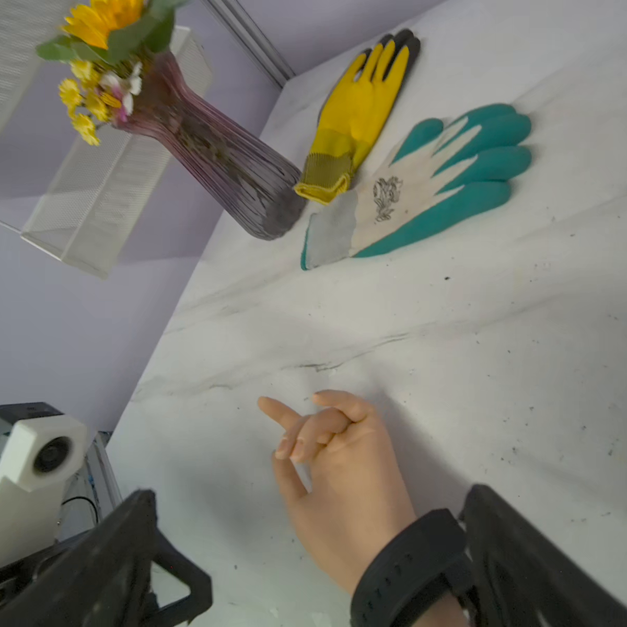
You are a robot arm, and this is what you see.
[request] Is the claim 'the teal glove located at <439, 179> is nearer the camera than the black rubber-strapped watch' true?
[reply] no
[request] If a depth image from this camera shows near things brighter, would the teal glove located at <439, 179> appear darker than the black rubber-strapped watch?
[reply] yes
